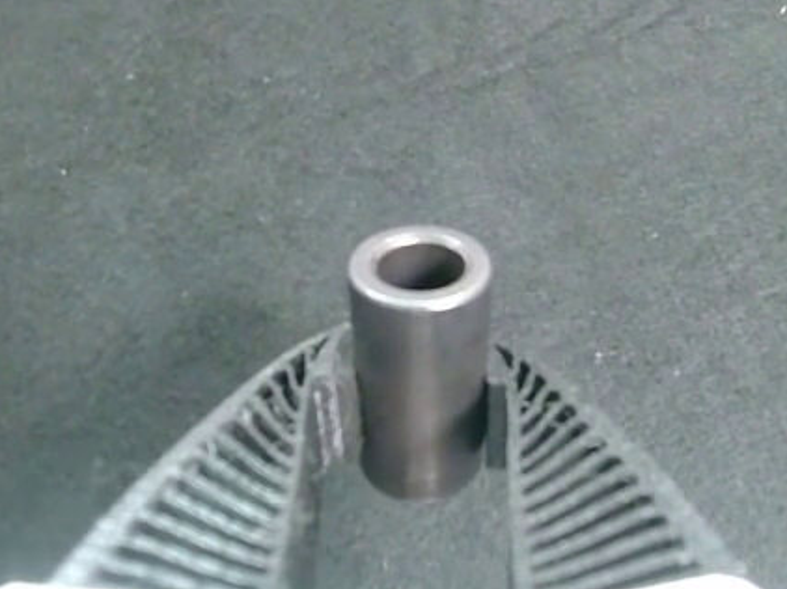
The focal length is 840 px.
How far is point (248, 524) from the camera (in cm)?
9.1
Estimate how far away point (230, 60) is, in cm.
20.7
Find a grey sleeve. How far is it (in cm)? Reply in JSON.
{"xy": [418, 356], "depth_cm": 11.4}
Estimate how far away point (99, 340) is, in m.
0.177
